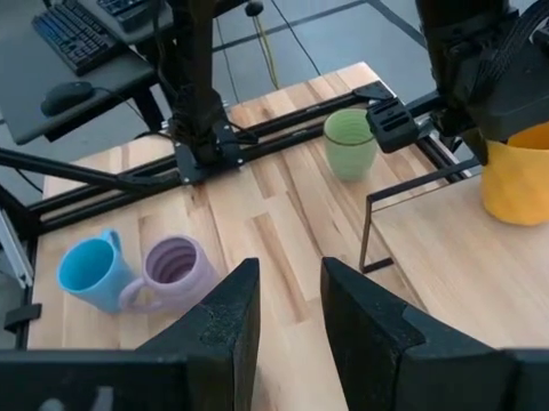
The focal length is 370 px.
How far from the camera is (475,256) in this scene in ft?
1.263

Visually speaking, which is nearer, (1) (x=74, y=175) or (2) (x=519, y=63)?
(2) (x=519, y=63)

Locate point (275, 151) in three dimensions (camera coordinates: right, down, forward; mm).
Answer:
(0, -106, 727)

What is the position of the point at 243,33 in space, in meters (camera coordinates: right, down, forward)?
(-0.221, -1.193, 2.562)

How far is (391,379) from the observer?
64 mm

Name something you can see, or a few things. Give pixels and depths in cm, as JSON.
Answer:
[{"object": "black keyboard", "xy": [79, 37], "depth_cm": 98.8}]

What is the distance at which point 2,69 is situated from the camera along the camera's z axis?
3.274 ft

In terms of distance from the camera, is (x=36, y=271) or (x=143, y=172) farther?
(x=143, y=172)

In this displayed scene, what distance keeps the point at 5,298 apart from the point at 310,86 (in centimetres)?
163.4

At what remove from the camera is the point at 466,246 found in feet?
1.291

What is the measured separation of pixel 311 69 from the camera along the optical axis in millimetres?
2332

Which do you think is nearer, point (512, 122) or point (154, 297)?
point (512, 122)

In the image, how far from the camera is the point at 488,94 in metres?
0.279

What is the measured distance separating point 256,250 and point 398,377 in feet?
1.778

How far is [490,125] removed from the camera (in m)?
0.281

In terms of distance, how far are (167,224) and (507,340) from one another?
52.0cm

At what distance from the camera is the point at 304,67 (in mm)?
2353

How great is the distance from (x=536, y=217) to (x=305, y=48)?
92.81 inches
